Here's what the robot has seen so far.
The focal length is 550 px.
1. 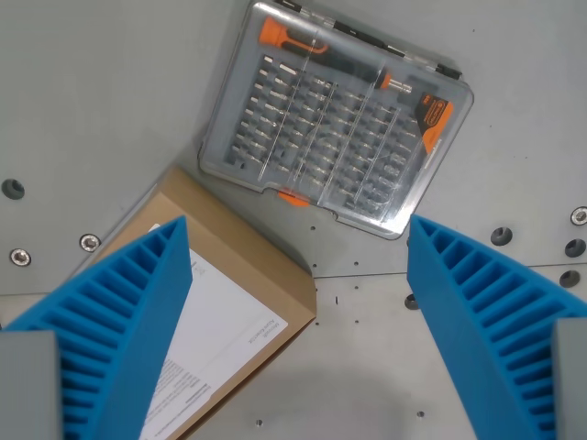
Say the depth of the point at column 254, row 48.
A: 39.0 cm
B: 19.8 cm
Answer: A
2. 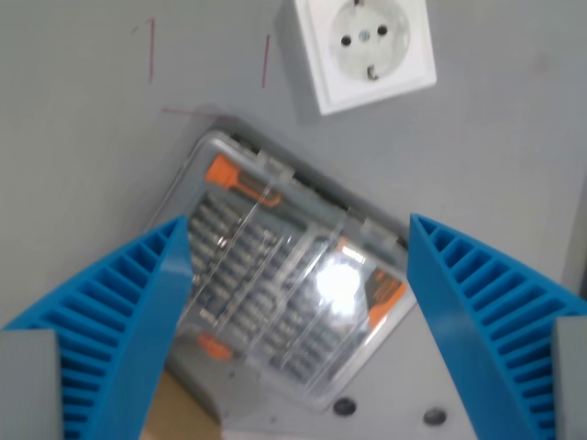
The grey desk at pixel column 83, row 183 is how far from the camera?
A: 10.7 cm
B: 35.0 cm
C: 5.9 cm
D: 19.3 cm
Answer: B
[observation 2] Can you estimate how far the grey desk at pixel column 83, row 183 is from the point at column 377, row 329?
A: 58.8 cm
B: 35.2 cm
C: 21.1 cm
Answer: C
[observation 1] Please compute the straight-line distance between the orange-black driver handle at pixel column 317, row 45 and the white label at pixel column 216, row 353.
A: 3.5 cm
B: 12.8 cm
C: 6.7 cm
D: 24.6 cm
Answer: D
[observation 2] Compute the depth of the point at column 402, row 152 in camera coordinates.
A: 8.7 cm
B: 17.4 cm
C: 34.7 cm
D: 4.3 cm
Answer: C
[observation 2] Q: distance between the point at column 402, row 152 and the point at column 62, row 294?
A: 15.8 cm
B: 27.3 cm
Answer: B
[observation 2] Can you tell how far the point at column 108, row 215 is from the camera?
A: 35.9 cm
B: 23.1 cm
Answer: A
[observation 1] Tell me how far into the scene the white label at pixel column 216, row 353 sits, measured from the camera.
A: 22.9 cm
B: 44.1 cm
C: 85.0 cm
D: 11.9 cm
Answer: B
